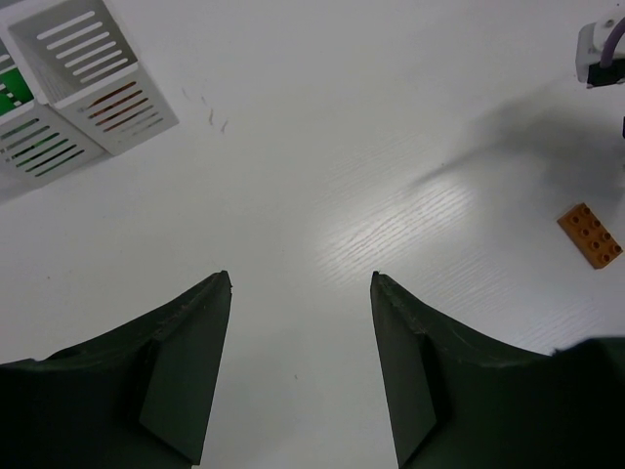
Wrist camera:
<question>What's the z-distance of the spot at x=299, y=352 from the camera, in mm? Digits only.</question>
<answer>362</answer>
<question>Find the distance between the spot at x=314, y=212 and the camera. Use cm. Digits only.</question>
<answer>38.6</answer>
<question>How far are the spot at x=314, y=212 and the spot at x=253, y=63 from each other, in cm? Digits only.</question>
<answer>17.7</answer>
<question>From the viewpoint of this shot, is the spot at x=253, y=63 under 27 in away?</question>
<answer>Yes.</answer>
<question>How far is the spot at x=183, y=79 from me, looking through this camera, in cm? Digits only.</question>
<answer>40.4</answer>
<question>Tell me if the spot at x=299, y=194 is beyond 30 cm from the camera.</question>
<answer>Yes.</answer>
